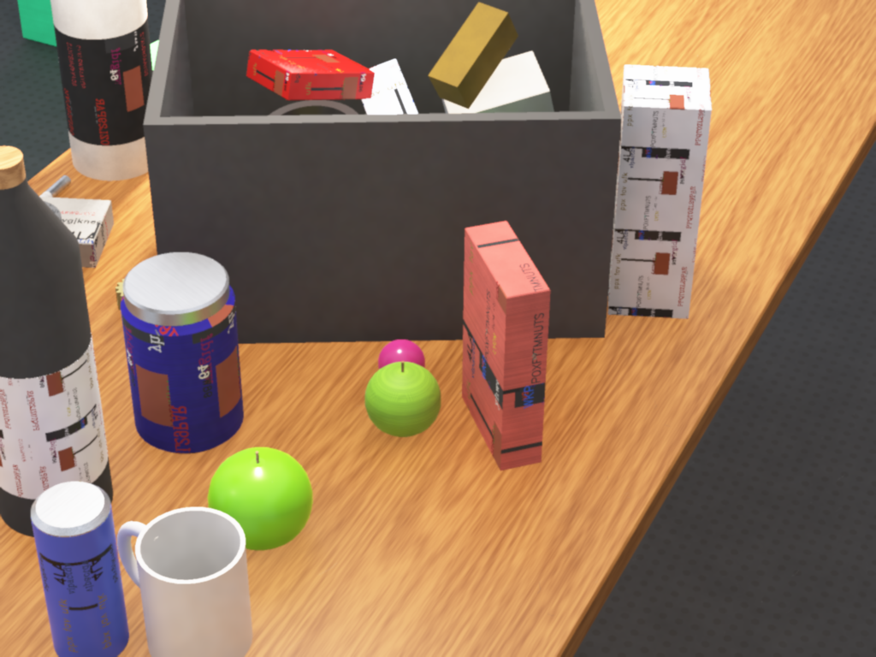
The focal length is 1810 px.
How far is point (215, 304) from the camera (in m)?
1.38
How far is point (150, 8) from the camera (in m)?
3.52
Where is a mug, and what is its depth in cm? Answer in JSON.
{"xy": [197, 604], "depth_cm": 122.0}
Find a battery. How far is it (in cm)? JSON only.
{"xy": [57, 187], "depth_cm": 174.7}
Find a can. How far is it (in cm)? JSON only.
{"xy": [80, 571], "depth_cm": 120.9}
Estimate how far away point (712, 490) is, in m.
2.42
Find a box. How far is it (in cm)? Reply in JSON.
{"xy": [659, 190], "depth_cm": 152.0}
